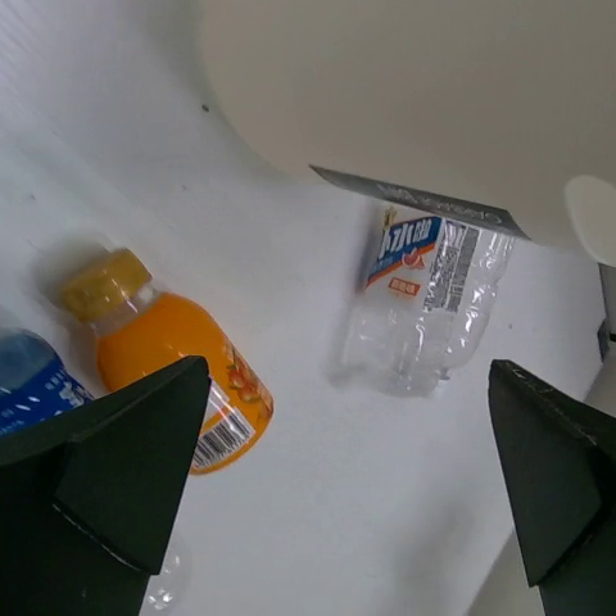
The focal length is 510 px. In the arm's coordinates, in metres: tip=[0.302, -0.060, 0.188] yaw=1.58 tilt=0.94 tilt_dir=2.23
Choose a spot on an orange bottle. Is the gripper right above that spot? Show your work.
Orange bottle: pixel (146, 327)
Going straight down, the gripper lands at: (139, 274)
Offset right in the picture ≈ -0.004 m
Offset up in the picture ≈ -0.023 m
Picture right, in the arm's axes = (cos(yaw), sin(yaw)) = (cos(1.58), sin(1.58)) = (-0.009, 1.000)
Picture up, in the arm's axes = (-sin(yaw), cos(yaw)) = (-1.000, -0.009)
Move = offset right × picture right + offset up × picture up = -0.004 × (-0.009, 1.000) + (-0.023) × (-1.000, -0.009) = (0.023, -0.004) m
Goal = tip + move = (0.302, -0.060) + (0.023, -0.004) = (0.325, -0.064) m
Distance to move = √(0.023² + (-0.004)²) = 0.023 m
Lined up (within 0.02 m)? 0.023 ≥ 0.02, so no
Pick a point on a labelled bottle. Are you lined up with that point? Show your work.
Labelled bottle: pixel (422, 304)
Going straight down, the gripper lands at: (139, 274)
Offset right in the picture ≈ 0.185 m
Offset up in the picture ≈ -0.059 m
Picture right, in the arm's axes = (cos(yaw), sin(yaw)) = (cos(1.58), sin(1.58)) = (-0.009, 1.000)
Picture up, in the arm's axes = (-sin(yaw), cos(yaw)) = (-1.000, -0.009)
Move = offset right × picture right + offset up × picture up = 0.185 × (-0.009, 1.000) + (-0.059) × (-1.000, -0.009) = (0.057, 0.186) m
Goal = tip + move = (0.302, -0.060) + (0.057, 0.186) = (0.359, 0.126) m
Distance to move = √(0.057² + 0.186²) = 0.195 m
Lined up (within 0.02 m)? 0.195 ≥ 0.02, so no
